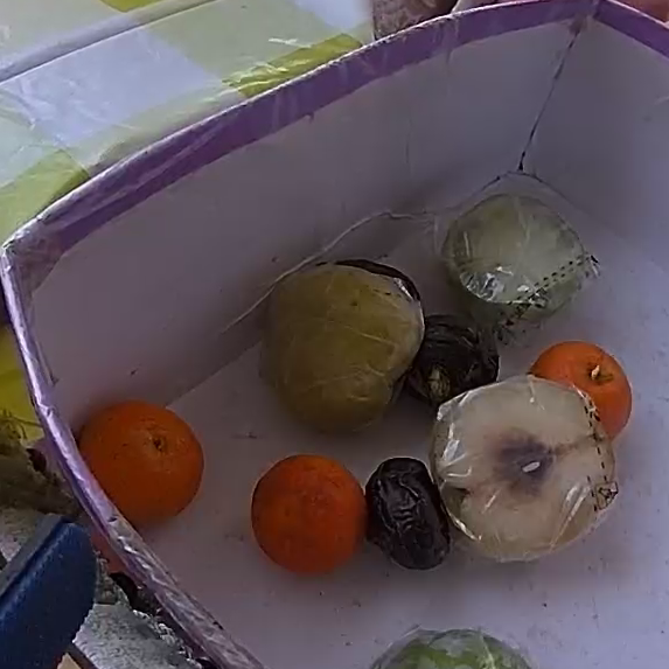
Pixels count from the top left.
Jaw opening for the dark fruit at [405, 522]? 2.5 cm
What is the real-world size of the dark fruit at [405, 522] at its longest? 3.6 cm
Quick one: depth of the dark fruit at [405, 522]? 21.8 cm
